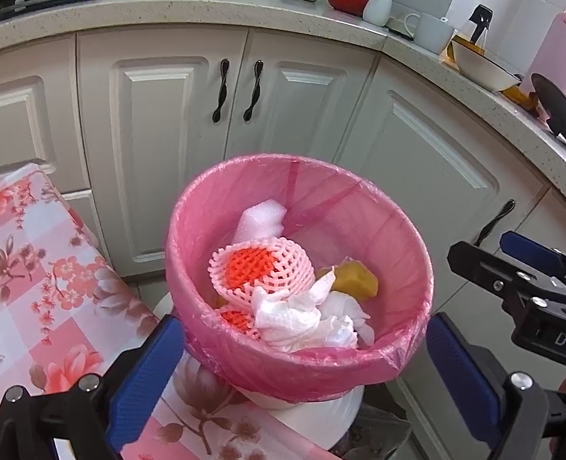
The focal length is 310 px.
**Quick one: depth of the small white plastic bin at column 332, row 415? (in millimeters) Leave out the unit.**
341

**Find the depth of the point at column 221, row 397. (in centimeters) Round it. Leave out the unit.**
21

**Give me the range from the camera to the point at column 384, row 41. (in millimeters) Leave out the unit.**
522

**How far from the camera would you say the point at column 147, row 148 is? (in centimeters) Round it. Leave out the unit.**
55

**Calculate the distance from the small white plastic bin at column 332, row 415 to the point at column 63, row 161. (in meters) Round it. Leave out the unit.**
0.62

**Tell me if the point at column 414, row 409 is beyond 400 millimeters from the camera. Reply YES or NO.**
YES

